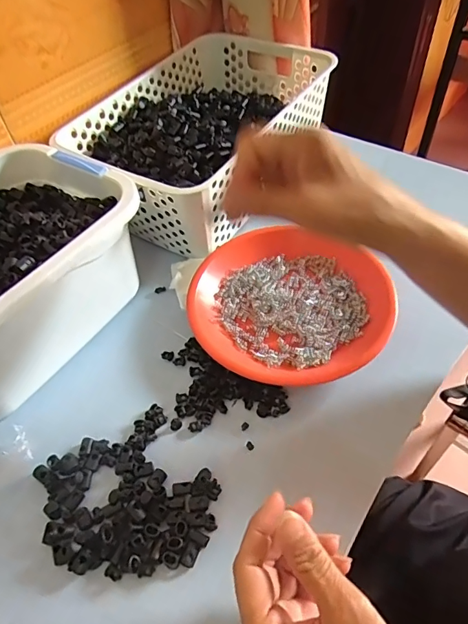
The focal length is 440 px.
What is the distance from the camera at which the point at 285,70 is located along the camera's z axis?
0.591 m

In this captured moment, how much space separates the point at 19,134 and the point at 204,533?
1.415 feet

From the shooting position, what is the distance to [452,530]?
0.445m

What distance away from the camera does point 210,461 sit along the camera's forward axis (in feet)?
1.165

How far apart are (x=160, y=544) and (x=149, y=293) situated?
0.251 m

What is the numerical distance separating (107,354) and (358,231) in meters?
0.268

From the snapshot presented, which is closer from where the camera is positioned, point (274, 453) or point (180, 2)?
point (274, 453)

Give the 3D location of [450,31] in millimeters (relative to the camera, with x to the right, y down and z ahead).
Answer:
(672, -871, 1371)

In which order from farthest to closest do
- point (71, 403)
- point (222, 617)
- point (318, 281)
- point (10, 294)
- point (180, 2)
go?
point (180, 2)
point (318, 281)
point (71, 403)
point (10, 294)
point (222, 617)

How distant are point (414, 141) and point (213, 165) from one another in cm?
160.5

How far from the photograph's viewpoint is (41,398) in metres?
0.399

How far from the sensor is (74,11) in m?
0.459

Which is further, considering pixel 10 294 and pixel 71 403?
pixel 71 403

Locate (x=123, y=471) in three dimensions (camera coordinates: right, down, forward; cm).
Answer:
(-8.8, 12.6, 34.9)

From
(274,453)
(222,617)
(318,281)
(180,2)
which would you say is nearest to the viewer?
(222,617)

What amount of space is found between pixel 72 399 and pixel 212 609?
20.9cm

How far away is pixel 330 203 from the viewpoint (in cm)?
27.0

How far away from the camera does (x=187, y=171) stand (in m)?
0.463

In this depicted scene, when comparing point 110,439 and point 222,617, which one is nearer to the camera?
point 222,617

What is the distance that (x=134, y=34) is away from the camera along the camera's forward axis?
2.014ft

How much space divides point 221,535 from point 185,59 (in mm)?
569

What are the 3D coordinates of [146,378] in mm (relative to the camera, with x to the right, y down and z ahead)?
(-82, 62, 410)

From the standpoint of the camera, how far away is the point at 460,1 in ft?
4.156
